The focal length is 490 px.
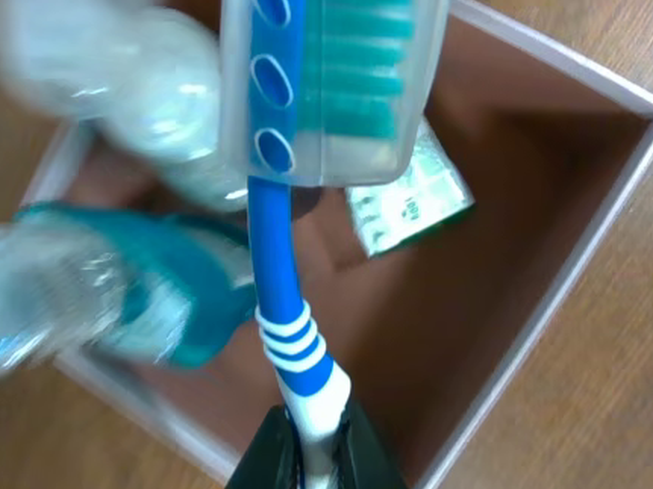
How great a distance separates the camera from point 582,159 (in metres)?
0.25

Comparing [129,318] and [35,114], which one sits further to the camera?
[35,114]

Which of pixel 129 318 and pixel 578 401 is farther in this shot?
pixel 578 401

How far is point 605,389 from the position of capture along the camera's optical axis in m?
0.25

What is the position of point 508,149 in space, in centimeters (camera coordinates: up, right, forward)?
(5.0, 9.5, 25.9)

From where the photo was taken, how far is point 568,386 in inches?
10.06

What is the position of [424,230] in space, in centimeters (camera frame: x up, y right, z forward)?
(0.7, 5.0, 24.9)

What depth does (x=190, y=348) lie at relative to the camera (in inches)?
5.96

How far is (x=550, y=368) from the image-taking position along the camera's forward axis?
0.844 feet

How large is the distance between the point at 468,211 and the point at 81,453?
28.1cm

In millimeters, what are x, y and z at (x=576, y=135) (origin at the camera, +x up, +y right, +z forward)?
(50, 115, 228)

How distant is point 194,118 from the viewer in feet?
0.54

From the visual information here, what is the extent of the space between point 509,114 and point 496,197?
0.140 ft

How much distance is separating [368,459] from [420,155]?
0.19m

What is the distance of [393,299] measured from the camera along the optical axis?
0.887 ft

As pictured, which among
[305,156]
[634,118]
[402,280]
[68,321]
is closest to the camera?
[305,156]

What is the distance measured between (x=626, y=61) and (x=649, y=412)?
0.589ft

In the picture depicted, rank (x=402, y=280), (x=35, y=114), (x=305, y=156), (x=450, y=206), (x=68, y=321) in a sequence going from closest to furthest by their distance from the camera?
1. (x=305, y=156)
2. (x=68, y=321)
3. (x=450, y=206)
4. (x=402, y=280)
5. (x=35, y=114)

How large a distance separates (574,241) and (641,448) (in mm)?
151

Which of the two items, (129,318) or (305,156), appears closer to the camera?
(305,156)

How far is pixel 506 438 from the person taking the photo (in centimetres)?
26.1

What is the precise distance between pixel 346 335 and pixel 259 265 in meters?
0.21

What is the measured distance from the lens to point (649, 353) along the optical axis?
24.9cm
